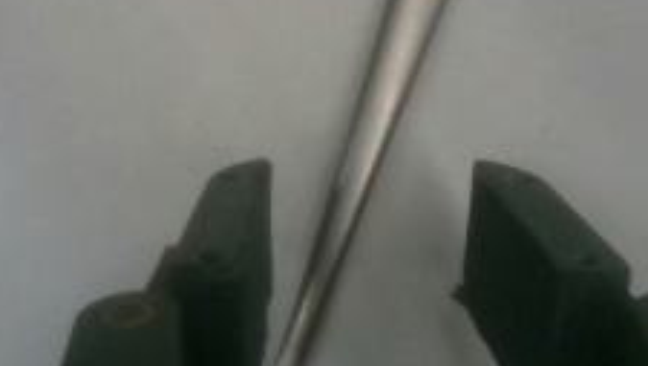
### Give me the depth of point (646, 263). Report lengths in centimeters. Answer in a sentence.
Point (646, 263) sits about 12.1 centimeters away.

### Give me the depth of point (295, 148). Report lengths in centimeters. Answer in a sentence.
Point (295, 148) sits about 12.2 centimeters away.

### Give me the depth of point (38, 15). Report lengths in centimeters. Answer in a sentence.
Point (38, 15) sits about 12.3 centimeters away.

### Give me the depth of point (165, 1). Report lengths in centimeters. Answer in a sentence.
Point (165, 1) sits about 12.2 centimeters away.

